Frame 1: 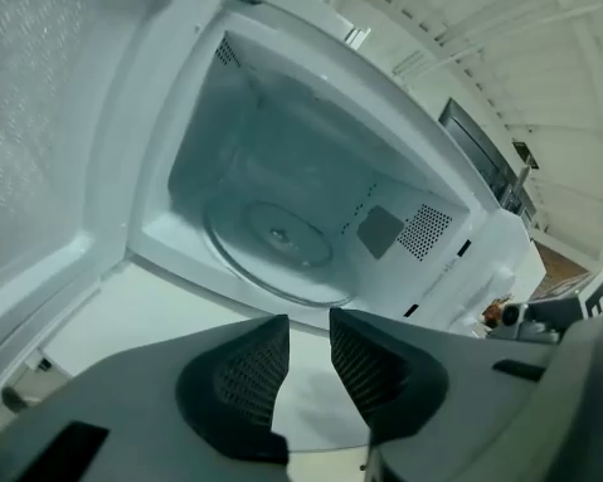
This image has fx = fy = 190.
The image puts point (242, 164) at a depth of 35.8 centimeters.
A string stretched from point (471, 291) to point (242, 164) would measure 43.5 centimeters.
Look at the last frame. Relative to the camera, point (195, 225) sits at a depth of 19.9 centimeters.
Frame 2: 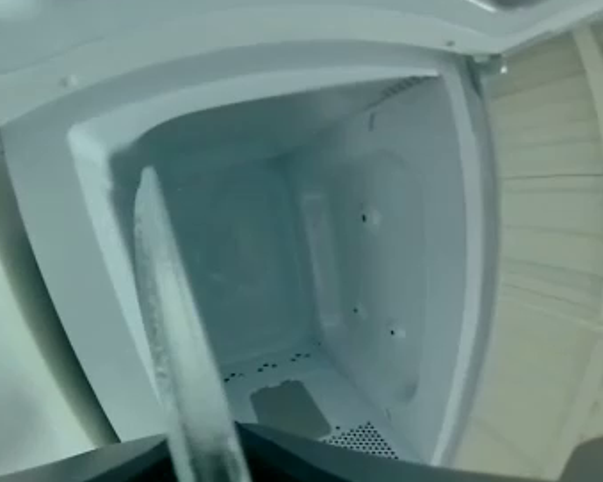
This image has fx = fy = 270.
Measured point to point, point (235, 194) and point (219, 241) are 6.5 centimeters apart.
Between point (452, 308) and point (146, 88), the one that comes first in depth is point (146, 88).
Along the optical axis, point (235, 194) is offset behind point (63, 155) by 27.5 centimeters.
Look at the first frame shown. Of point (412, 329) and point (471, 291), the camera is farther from point (471, 291).
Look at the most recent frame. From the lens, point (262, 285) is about 37.6 centimeters away.
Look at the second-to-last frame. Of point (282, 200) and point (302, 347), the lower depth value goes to point (302, 347).
